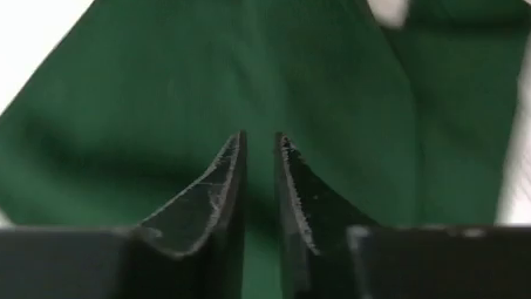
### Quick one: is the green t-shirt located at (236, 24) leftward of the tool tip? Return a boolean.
True

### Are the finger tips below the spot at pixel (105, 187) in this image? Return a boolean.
False

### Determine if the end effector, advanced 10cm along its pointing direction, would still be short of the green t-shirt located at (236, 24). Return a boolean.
False

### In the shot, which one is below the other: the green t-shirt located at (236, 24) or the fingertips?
The fingertips

